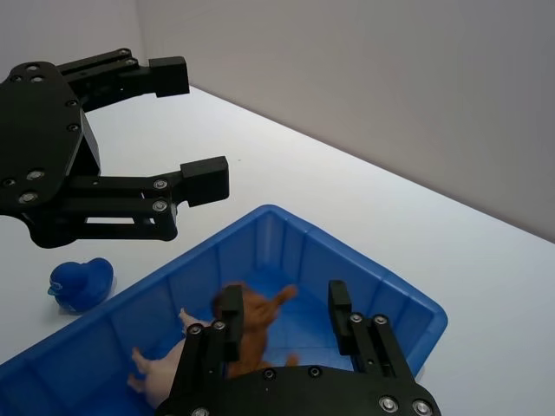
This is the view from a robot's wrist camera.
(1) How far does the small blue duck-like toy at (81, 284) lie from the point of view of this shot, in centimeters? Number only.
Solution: 28.7
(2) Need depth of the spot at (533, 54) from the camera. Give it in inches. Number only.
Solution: 13.9
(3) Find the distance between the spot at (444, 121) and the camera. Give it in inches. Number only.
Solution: 17.3
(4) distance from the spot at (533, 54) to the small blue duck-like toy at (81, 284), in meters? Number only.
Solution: 0.492
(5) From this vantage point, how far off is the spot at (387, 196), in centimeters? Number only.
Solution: 46.6
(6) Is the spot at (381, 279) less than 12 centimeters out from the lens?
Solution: nope
